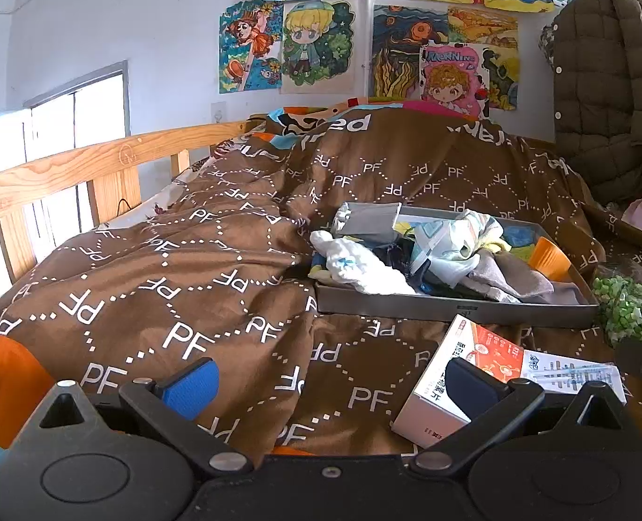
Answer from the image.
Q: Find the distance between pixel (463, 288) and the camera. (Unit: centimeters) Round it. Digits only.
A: 39
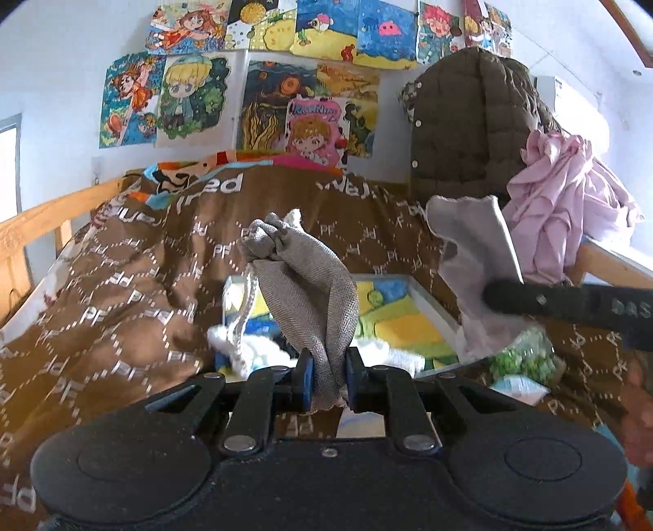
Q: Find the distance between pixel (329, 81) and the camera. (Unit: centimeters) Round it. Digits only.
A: 100
